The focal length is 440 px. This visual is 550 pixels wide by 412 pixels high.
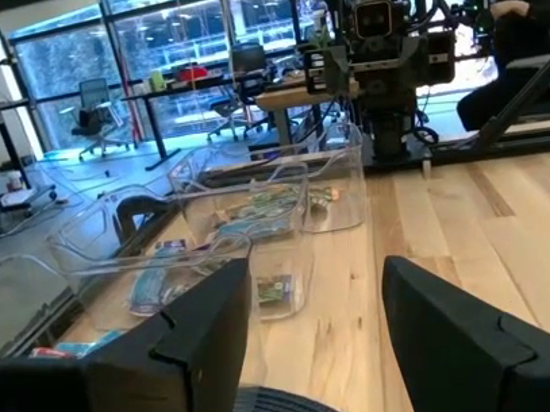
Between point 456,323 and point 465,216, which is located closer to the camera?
point 456,323

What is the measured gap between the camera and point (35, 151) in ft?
16.259

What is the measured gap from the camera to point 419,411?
0.278 ft

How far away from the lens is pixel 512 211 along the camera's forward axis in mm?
525

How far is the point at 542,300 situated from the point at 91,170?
487.2 centimetres

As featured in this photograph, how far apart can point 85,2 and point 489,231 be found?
203.49 inches

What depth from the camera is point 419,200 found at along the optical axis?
0.609m

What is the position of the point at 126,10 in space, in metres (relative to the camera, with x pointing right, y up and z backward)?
(-1.558, 2.052, -4.556)

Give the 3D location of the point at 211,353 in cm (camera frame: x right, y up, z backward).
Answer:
(-1.0, -2.4, -7.1)

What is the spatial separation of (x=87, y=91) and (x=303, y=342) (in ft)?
16.945

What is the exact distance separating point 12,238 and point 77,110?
2.154m

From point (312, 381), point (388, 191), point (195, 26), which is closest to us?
point (312, 381)

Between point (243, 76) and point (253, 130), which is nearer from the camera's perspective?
point (243, 76)

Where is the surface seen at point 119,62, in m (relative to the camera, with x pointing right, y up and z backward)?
(-1.688, 1.555, -4.735)

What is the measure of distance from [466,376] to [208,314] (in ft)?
0.139

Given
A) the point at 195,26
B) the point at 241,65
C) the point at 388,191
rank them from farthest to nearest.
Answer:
1. the point at 195,26
2. the point at 241,65
3. the point at 388,191

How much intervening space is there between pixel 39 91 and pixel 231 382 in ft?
18.714

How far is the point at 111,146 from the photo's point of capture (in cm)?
511.5

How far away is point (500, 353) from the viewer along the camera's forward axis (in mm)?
60

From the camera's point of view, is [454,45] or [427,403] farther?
[454,45]

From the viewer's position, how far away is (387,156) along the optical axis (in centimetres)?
74.8

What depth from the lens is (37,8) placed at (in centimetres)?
467.3

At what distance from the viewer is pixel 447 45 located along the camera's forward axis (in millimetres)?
527
